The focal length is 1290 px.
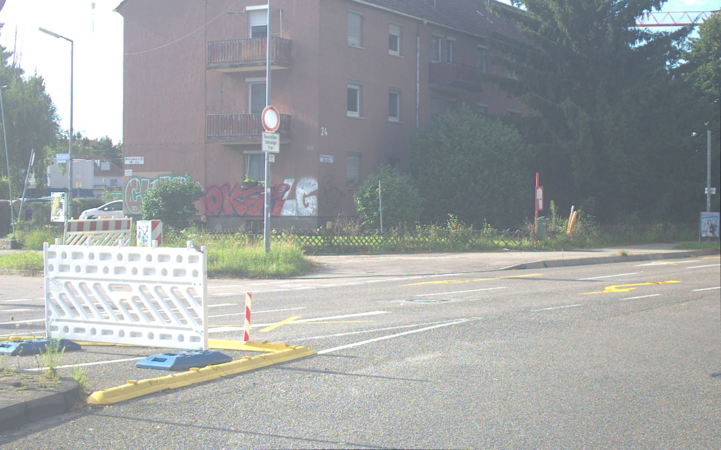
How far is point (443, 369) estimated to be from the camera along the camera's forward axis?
39.2 feet

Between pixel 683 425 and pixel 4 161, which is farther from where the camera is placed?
pixel 4 161

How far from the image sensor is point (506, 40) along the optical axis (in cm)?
5484

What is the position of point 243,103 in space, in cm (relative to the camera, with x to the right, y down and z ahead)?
(-446, -454, 5008)

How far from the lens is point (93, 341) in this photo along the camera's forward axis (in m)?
12.8

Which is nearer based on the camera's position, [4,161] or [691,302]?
[691,302]

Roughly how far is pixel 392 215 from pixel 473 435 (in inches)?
1477

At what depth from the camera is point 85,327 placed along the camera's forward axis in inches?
504

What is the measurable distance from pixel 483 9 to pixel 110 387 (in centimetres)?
5703

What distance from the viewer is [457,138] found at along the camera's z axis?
163 feet

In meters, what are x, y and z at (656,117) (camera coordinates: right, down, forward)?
(12.29, -4.24, 53.04)

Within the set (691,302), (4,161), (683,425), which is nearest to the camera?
(683,425)

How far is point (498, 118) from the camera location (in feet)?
168

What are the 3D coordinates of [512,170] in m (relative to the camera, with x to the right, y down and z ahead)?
(5.96, -1.92, 49.61)

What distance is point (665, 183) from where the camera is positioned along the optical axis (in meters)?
52.4

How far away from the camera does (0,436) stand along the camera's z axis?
804 centimetres

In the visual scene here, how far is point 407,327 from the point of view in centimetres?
1601

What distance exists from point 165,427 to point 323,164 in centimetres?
3993

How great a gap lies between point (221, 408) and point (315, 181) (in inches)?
1540

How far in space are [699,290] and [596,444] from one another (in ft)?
53.4

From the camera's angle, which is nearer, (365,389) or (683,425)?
(683,425)

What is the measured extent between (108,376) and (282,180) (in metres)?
38.3

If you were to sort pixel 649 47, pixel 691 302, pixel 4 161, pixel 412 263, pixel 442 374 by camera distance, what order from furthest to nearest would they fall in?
1. pixel 4 161
2. pixel 649 47
3. pixel 412 263
4. pixel 691 302
5. pixel 442 374
